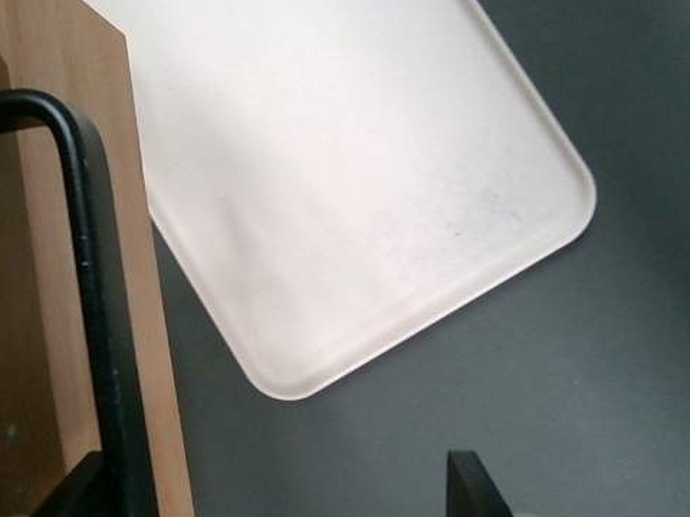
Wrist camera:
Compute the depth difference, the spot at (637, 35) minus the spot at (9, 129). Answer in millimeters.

~230 mm

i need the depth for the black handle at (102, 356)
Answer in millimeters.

~130 mm

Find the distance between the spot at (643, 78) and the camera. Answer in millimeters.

~377 mm

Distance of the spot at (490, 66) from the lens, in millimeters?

~387 mm

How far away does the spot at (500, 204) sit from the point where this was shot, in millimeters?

~387 mm

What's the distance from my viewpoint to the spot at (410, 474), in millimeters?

~397 mm

